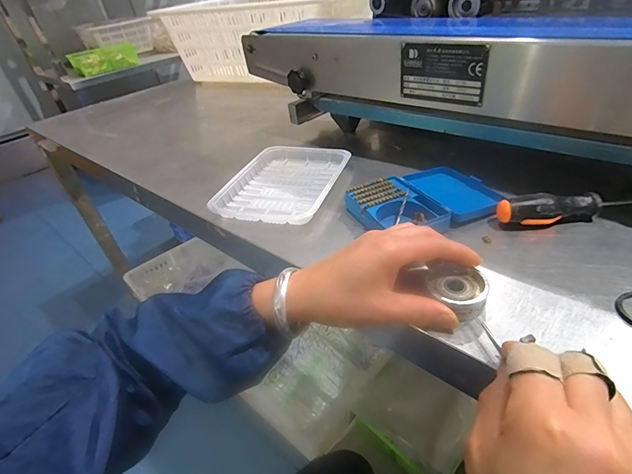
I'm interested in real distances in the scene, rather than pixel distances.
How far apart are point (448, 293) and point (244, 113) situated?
0.651 m

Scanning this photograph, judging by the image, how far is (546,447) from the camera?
6.04 inches

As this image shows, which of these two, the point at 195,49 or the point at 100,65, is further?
the point at 100,65

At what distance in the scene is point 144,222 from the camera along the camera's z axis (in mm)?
1909

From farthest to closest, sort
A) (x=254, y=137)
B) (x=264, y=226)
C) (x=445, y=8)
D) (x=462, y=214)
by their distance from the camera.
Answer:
(x=254, y=137)
(x=445, y=8)
(x=264, y=226)
(x=462, y=214)

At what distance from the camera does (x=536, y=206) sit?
34.3 centimetres

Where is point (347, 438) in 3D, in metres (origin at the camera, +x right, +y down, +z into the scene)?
(0.065, 0.419, 0.751)

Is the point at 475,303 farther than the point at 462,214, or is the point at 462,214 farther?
the point at 462,214

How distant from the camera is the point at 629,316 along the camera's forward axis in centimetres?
25.6

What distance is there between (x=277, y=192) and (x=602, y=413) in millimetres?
390

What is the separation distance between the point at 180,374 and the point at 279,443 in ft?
2.361

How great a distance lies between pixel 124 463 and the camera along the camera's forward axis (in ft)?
1.108

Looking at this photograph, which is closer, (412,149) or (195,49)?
(412,149)

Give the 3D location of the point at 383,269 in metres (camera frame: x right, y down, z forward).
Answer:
(0.049, 0.023, 0.260)

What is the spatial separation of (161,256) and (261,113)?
579 millimetres

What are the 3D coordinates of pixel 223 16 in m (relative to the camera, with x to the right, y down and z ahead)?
(-0.237, -0.567, 0.942)

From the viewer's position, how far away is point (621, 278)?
28.9 centimetres

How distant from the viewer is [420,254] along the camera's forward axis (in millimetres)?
268

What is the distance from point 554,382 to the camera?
0.173 m

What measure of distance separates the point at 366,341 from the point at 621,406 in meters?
0.697

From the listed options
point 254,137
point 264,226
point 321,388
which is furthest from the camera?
point 321,388

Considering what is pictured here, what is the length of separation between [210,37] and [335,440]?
1.061 m

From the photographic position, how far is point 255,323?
0.918 ft
